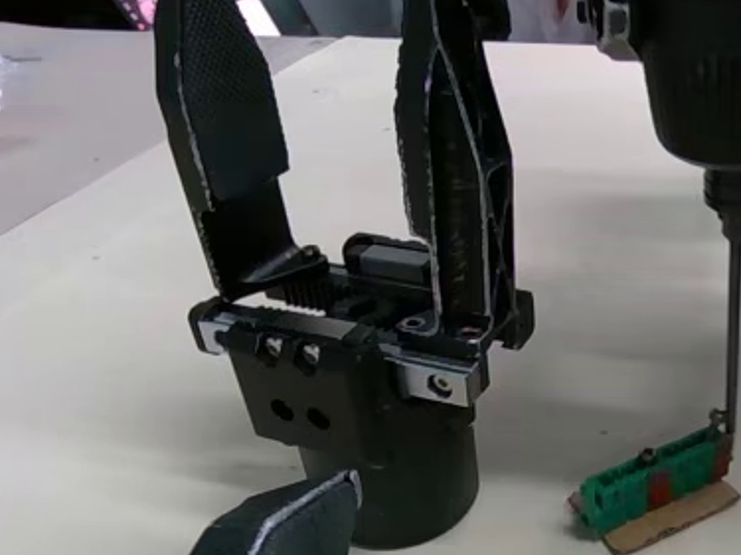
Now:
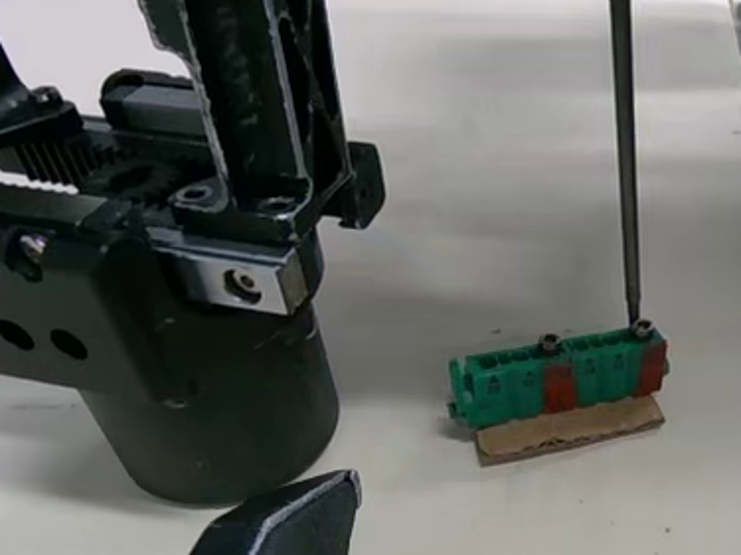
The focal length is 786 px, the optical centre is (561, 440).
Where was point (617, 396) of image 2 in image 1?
[698, 485]
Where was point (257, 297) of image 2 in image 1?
[448, 394]
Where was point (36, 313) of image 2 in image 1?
[300, 396]
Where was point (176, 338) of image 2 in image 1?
[388, 419]
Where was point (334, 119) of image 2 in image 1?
[510, 277]
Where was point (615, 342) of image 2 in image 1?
[696, 443]
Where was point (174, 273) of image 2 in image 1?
[393, 375]
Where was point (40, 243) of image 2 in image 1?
[316, 351]
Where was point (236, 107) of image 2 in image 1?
[452, 270]
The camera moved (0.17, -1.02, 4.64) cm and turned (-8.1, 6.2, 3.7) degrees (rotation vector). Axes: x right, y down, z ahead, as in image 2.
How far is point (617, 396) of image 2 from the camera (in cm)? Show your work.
Same point in image 1: (698, 485)
Lens distortion: small
With the camera's turn undone = (698, 485) rotated by (8.1, -6.2, -3.7) degrees = (611, 368)
Shift in y = 368 - 396 = -28 px
Pixels from centre = 368 - 440 = -72 px
Depth = (focal length * move down - pixels from centre * move ahead) / shift = (786 * (-1.02) - (-72) * 4.64) / (-28) = (-801.72 - (-334.08)) / (-28) = -467.64 / (-28) = 16.7 cm
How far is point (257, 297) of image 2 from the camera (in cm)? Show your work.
Same point in image 1: (448, 394)
Lens distortion: small
With the camera's turn undone = (448, 394) rotated by (8.1, -6.2, -3.7) degrees = (350, 289)
Shift in x = 350 - 257 = 93 px
Pixels from centre = 350 - 561 = -211 px
Depth = (focal length * move right - pixels from centre * move ahead) / shift = (786 * 0.17 - (-211) * 4.64) / 93 = (133.62 - (-979.04)) / 93 = 1112.66 / 93 = 12.0 cm
